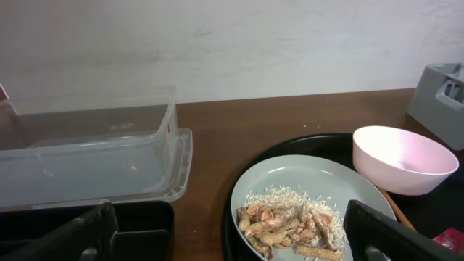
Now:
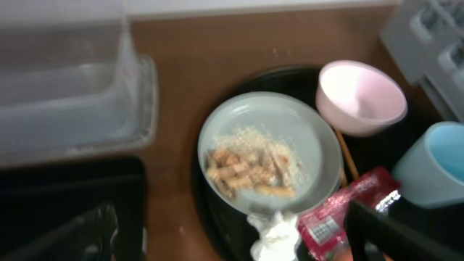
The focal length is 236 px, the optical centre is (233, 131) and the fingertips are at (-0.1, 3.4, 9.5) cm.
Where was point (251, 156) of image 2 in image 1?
[288, 213]
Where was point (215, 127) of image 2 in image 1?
[248, 185]
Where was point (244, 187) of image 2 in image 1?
[282, 247]
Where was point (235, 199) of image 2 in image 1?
[272, 258]
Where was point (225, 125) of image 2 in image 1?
[258, 183]
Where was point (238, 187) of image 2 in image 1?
[275, 246]
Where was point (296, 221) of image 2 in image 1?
out of view
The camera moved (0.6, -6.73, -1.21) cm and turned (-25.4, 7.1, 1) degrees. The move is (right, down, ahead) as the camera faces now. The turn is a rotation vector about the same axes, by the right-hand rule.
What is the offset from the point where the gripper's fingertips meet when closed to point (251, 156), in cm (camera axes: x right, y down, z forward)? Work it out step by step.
Match in image 1: (288, 213)
Lens distortion: small
Without the rotation = (288, 213) rotated by (25.4, -7.1, -1) degrees = (256, 104)
Parallax in y = 104 - 156 = -52 px
Pixels from centre = 104 - 131 = -27 px
Depth = (focal length * move down - pixels from centre * move ahead) / parallax = (236 * (-6.73) - (-27) * (-1.21)) / (-52) = (-1588.28 - 32.67) / (-52) = -1620.95 / (-52) = 31.2 cm
Right of the camera = (x - centre x) * depth / focal length = (251 - 233) * 31.2 / 236 = 2.4 cm
Down from the camera = (y - centre y) * depth / focal length = (156 - 131) * 31.2 / 236 = 3.3 cm
Offset = (right, down, depth) - fingertips = (2.4, 3.3, 31.2) - (-0.1, 3.4, 9.5) = (2.5, -0.1, 21.7) cm
Between the fingers? no
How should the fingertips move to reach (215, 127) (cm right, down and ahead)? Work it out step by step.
Match in image 1: (248, 185)
Lens distortion: small
Without the rotation = (248, 185) rotated by (25.4, -7.1, -1) degrees = (218, 78)
Parallax in y = 78 - 127 = -49 px
Pixels from centre = 78 - 131 = -53 px
Depth = (focal length * move down - pixels from centre * move ahead) / parallax = (236 * (-6.73) - (-53) * (-1.21)) / (-49) = (-1588.28 - 64.13) / (-49) = -1652.41 / (-49) = 33.7 cm
Right of the camera = (x - centre x) * depth / focal length = (215 - 233) * 33.7 / 236 = -2.6 cm
Down from the camera = (y - centre y) * depth / focal length = (127 - 131) * 33.7 / 236 = -0.6 cm
Offset = (right, down, depth) - fingertips = (-2.6, -0.6, 33.7) - (-0.1, 3.4, 9.5) = (-2.5, -4.0, 24.2) cm
Between the fingers? no
